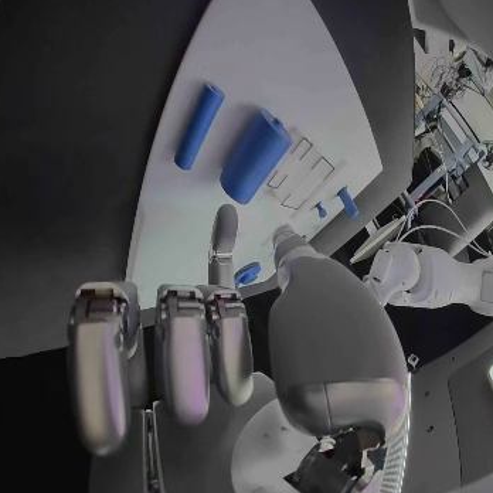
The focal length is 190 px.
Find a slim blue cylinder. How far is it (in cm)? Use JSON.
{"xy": [199, 125], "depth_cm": 10.3}
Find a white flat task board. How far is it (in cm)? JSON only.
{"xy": [250, 112], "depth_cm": 12.7}
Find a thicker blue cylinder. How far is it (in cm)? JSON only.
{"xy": [254, 157], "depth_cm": 13.0}
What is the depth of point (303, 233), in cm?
36.9
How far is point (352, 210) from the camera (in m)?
0.275
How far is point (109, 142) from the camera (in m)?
0.093
